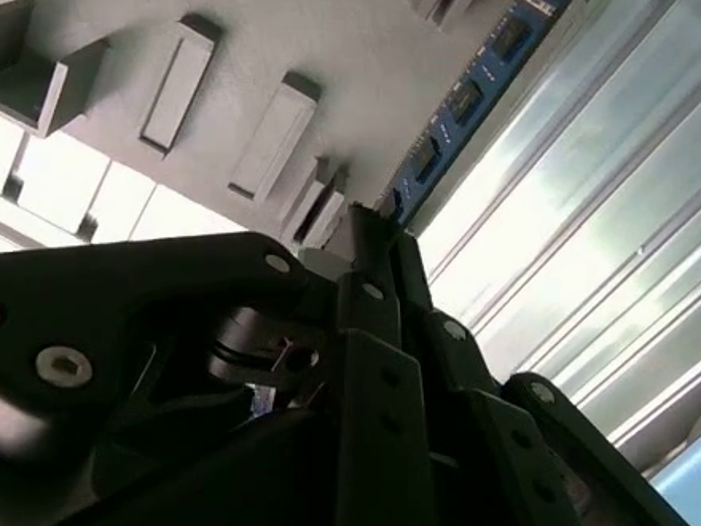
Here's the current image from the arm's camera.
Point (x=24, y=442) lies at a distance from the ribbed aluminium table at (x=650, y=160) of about 28.9 centimetres.
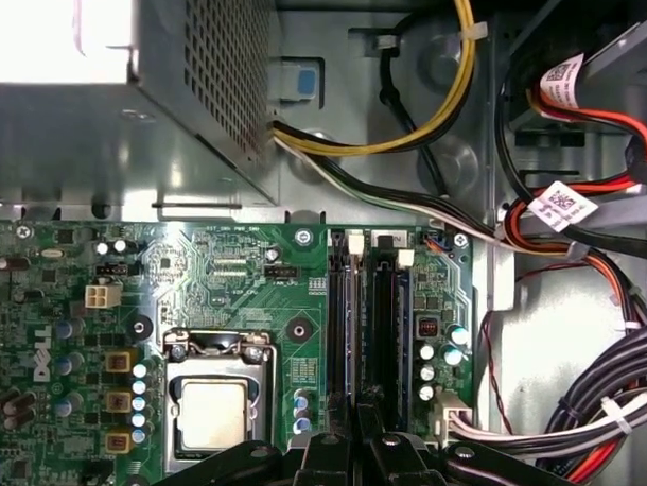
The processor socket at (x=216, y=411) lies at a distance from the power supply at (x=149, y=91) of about 16.4 centimetres.
